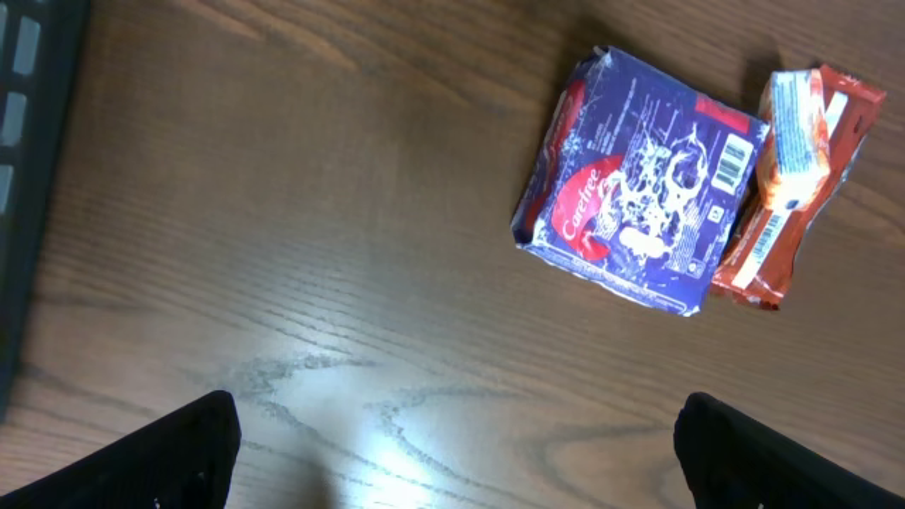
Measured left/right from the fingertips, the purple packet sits 9.6 centimeters right.
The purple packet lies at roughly 25.8 centimeters from the camera.
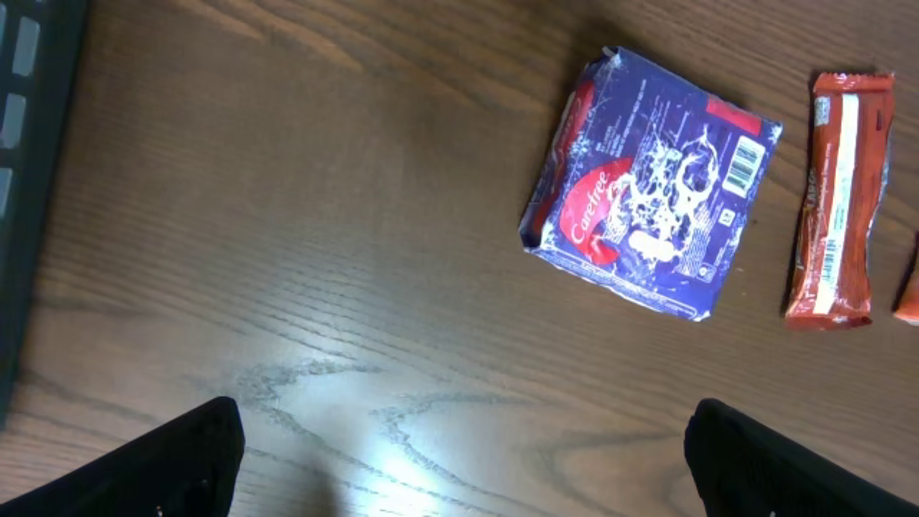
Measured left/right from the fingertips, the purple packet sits 9.7 centimeters right.
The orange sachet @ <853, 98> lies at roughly 31.8 centimeters from the camera.
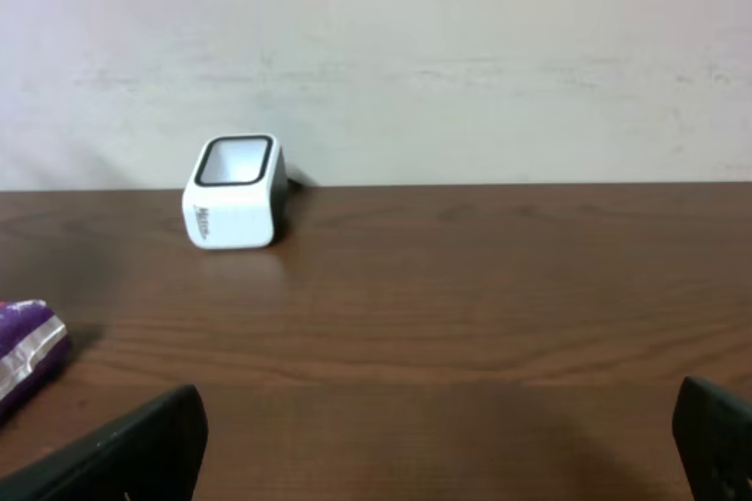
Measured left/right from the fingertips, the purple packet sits 27.4 centimeters left.
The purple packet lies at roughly 30.7 centimeters from the camera.
